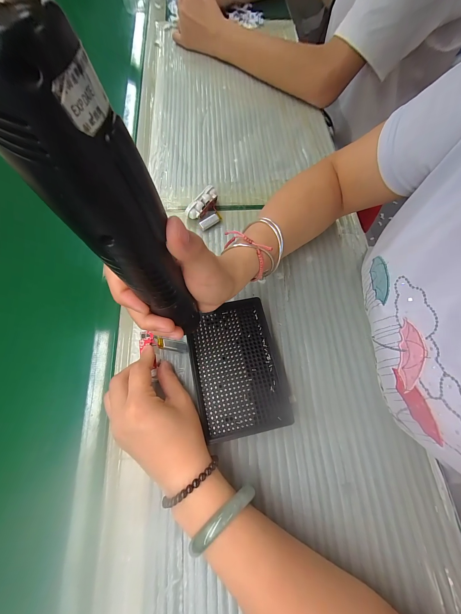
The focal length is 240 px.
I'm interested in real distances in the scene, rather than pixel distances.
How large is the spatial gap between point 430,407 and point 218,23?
2.345ft

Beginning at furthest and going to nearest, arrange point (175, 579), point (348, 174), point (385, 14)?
point (385, 14) → point (348, 174) → point (175, 579)

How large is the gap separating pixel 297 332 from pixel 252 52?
1.706 feet

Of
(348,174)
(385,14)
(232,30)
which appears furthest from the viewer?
(232,30)

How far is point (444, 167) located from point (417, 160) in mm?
26

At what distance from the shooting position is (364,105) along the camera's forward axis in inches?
21.85

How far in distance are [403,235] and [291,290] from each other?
0.441ft

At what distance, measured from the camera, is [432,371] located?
0.18 m

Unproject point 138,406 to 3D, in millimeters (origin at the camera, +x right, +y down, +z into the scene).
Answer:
(-75, 81, 198)

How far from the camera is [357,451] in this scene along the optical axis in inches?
9.62

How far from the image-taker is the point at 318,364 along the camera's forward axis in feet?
0.92

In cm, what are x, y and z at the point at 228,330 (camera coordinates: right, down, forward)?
(-0.3, 2.7, 28.1)

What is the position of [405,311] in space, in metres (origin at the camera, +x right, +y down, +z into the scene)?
(0.142, 0.004, 0.198)

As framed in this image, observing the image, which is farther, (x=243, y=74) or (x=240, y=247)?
(x=243, y=74)

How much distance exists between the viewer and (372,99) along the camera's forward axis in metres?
0.54

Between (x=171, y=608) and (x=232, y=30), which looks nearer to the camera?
(x=171, y=608)

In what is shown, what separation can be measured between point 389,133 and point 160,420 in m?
0.33

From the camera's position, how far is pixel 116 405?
0.689 ft

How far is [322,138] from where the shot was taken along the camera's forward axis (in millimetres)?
421

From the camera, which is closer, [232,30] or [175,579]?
[175,579]

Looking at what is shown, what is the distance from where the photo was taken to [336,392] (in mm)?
267

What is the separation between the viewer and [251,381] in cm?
26.1

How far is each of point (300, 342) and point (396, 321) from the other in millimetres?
109
